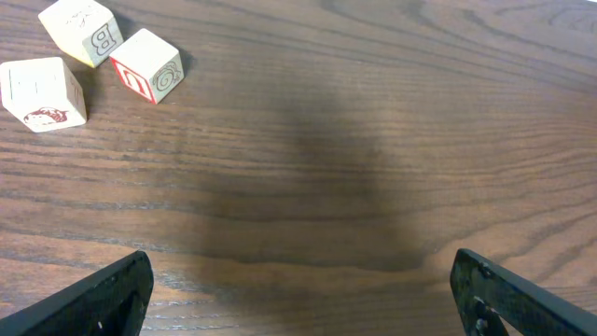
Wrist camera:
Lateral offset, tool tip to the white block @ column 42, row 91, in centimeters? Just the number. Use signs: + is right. -14.2
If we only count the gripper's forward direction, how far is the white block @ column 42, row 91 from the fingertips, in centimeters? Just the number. 9.7
